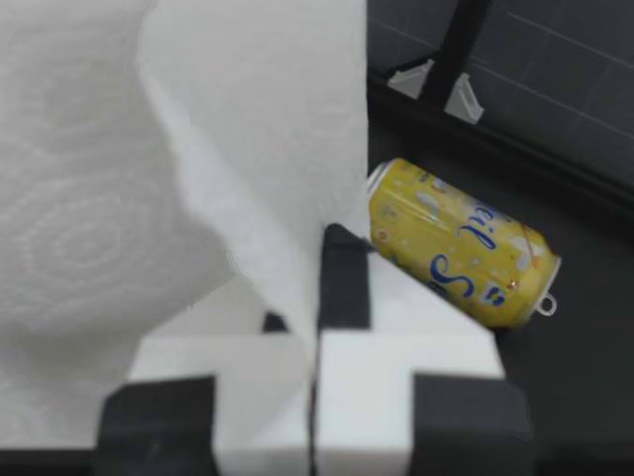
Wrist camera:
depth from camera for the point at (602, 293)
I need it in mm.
440

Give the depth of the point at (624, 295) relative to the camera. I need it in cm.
44.4

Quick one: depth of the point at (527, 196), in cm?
50.0

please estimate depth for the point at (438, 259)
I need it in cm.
36.9

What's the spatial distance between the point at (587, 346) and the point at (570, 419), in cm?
6.1

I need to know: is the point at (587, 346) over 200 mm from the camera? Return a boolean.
true

